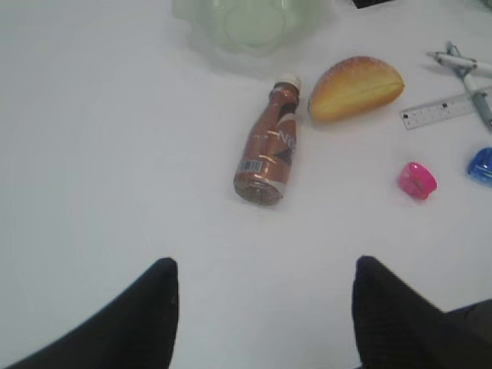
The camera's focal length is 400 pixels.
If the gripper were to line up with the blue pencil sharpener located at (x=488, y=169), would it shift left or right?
right
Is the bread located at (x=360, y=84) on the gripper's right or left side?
right
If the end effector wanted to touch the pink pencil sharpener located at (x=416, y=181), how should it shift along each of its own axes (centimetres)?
right 16.5 centimetres / down 8.2 centimetres / forward 30.1 centimetres
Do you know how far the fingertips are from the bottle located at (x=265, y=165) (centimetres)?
about 29.9 centimetres
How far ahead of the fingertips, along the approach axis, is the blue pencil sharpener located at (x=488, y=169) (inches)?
about 12.8 inches
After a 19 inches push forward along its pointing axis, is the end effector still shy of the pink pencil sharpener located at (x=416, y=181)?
no
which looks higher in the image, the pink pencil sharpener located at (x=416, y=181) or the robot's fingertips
the pink pencil sharpener located at (x=416, y=181)
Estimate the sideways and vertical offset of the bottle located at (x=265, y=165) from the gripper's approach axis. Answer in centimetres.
right 0.3 centimetres / down 6.1 centimetres
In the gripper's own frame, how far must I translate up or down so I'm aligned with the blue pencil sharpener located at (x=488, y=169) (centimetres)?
down 7.7 centimetres
